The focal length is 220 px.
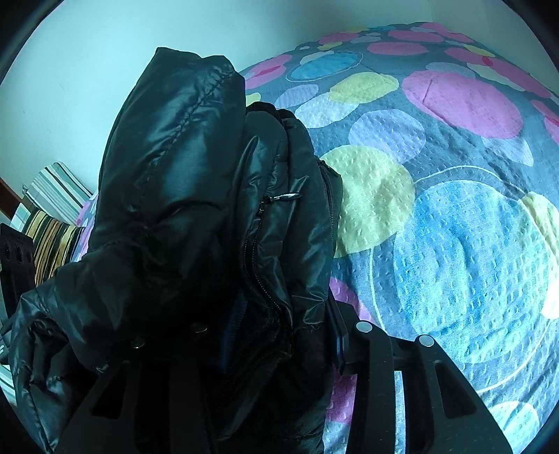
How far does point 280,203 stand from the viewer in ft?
0.33

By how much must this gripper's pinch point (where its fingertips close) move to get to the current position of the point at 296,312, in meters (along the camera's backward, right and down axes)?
(0.041, 0.005, -0.003)

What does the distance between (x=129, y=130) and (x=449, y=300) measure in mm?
173

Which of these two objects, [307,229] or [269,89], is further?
[269,89]

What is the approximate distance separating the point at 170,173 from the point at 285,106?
26.0 centimetres

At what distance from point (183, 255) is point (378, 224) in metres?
0.11

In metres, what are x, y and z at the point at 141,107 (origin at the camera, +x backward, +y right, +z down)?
(-0.070, -0.064, -0.058)

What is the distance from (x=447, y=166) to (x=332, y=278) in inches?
4.72

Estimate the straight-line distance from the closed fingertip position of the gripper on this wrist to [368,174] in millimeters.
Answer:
108

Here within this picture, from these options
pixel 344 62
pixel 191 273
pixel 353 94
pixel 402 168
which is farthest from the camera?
pixel 344 62

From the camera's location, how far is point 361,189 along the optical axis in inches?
5.88

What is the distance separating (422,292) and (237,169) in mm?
112

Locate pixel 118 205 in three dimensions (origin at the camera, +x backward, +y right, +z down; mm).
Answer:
(-69, -68, -12)

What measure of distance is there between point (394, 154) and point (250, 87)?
1.310ft

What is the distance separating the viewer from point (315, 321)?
0.285 ft

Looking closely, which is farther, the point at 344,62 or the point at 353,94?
the point at 344,62

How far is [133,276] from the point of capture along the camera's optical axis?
6.7 cm

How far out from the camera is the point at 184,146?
0.252ft

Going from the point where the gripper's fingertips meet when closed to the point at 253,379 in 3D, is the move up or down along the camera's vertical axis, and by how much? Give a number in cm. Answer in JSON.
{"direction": "down", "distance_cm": 2.4}

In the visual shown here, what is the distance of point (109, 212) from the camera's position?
69 mm

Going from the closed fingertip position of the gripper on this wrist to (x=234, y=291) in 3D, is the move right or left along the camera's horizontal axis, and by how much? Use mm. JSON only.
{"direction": "left", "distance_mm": 23}

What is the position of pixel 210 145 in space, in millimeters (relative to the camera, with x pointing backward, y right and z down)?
(-83, -31, -38)

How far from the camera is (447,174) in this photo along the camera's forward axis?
116 mm

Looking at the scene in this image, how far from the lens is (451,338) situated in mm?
72

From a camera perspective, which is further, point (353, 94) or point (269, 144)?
point (353, 94)

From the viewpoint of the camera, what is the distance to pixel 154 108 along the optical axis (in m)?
0.07

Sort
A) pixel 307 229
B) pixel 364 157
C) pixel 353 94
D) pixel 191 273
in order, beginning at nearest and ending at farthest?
pixel 191 273 → pixel 307 229 → pixel 364 157 → pixel 353 94
